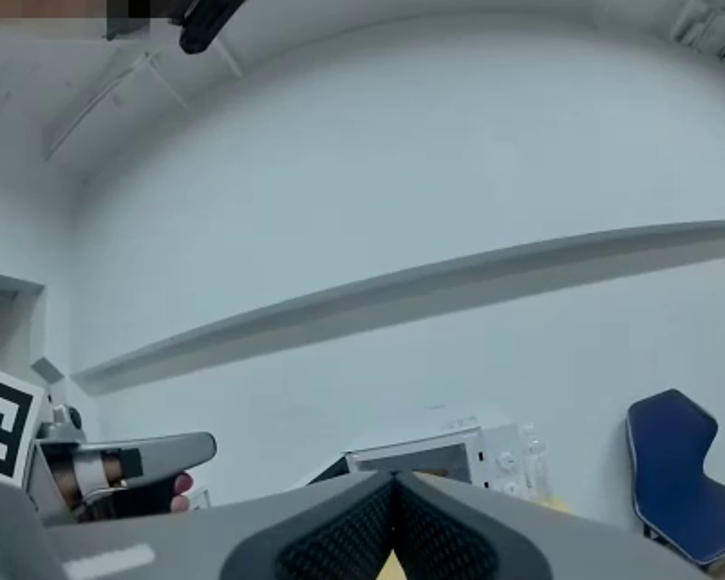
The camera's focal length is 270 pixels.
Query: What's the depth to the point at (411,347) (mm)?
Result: 1020 millimetres
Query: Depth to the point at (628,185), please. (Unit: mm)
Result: 803 millimetres
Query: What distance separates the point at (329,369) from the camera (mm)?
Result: 1085 millimetres
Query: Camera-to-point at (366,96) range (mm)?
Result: 1225 millimetres
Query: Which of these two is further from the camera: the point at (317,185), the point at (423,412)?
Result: the point at (317,185)
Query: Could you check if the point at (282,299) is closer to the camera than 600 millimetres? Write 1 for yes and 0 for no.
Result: 0
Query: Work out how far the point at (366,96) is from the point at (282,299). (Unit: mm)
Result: 1023 millimetres
